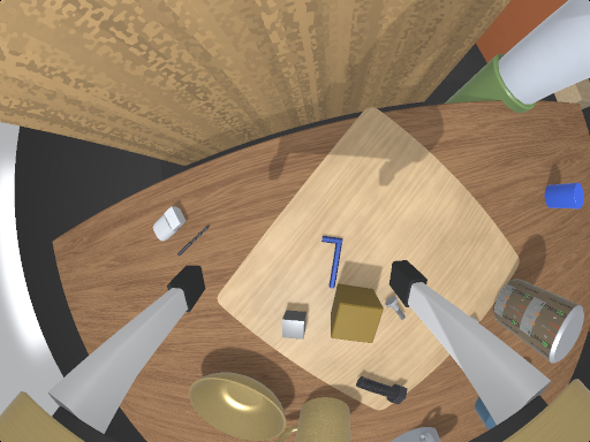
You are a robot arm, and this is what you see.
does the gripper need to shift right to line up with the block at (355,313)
yes

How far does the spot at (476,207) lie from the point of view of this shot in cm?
20.7cm

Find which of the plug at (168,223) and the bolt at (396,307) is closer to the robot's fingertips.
the bolt

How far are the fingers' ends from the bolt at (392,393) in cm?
24.7cm

